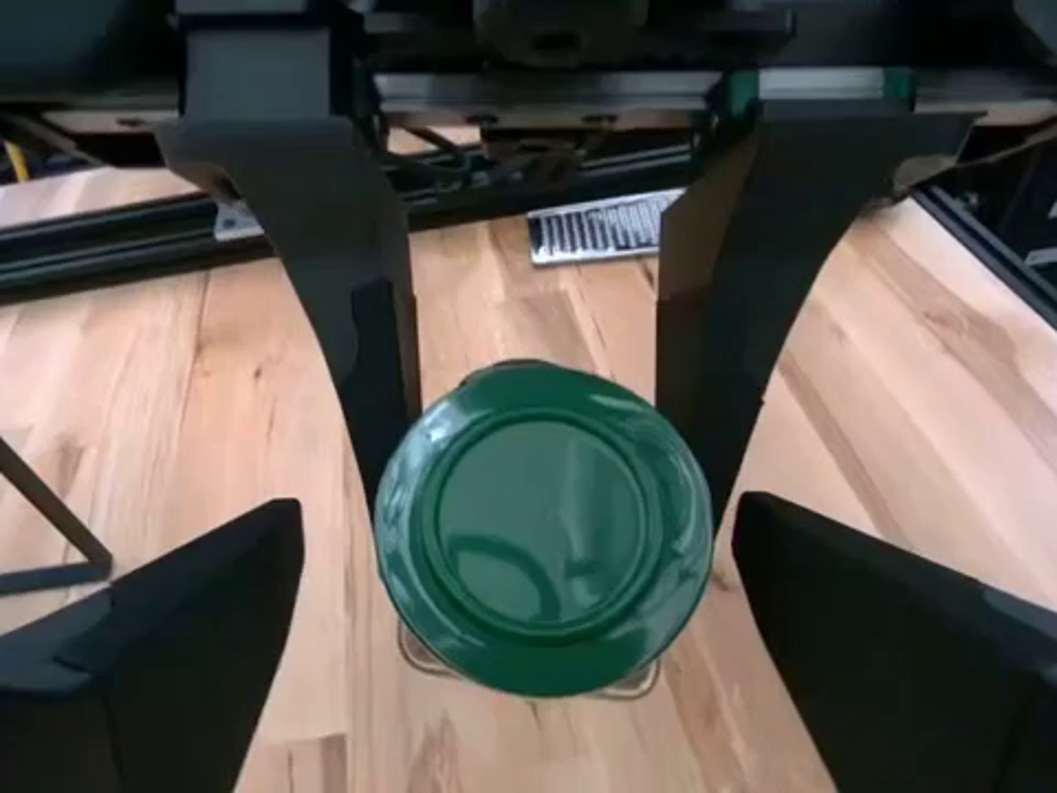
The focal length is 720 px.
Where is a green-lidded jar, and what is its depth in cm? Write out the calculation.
Location: (542, 514)
Opposite edges: (379, 491), (708, 573)
Apparent span = √((708 - 379)² + (573 - 491)²) = 339 px
Real span ≈ 4.4 cm
Depth = focal length · real span / apparent span = 720 · 4.4 / 339 = 9.3 cm
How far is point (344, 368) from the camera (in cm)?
11.3
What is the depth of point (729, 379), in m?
0.11
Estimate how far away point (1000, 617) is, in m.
0.07
